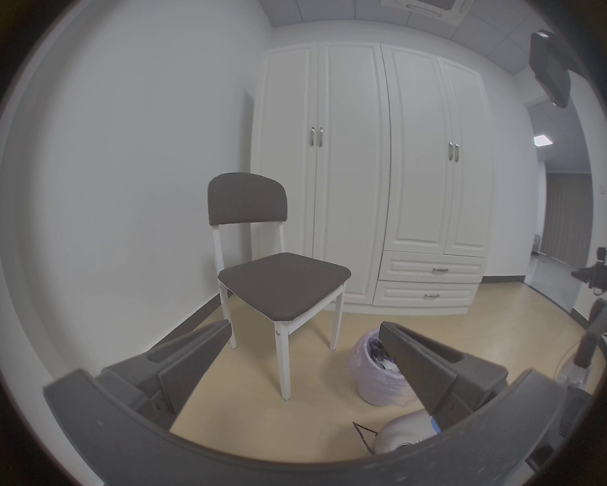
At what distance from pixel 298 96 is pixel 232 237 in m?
1.011

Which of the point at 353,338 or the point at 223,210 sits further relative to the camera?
the point at 353,338

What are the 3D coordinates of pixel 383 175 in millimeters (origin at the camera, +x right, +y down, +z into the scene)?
(422, -362, 776)

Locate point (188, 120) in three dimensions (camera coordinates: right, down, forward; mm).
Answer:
(-595, -641, 616)

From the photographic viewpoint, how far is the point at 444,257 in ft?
2.591

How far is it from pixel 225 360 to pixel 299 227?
30.94 inches

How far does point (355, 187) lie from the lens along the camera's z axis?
82.2cm

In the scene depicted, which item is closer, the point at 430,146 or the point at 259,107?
the point at 430,146

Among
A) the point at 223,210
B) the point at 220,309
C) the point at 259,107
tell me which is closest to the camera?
the point at 223,210

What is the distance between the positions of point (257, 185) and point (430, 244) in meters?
0.970

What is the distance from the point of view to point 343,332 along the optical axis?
0.840m

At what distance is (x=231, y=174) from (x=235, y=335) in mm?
796

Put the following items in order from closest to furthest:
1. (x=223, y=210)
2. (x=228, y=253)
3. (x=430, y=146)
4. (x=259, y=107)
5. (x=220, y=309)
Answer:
(x=223, y=210) < (x=430, y=146) < (x=259, y=107) < (x=220, y=309) < (x=228, y=253)

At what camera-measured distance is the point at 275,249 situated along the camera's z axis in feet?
3.273

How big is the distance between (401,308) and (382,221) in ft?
1.939

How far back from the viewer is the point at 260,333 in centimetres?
81.0

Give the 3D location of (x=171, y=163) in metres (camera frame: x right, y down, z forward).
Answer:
(-0.620, -0.377, 0.592)

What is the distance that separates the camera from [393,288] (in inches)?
35.70

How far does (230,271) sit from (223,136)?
90.5cm

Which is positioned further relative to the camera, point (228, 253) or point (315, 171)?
point (228, 253)

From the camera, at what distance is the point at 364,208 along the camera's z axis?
838mm

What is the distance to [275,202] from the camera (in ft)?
2.439

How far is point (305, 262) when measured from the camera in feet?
2.242
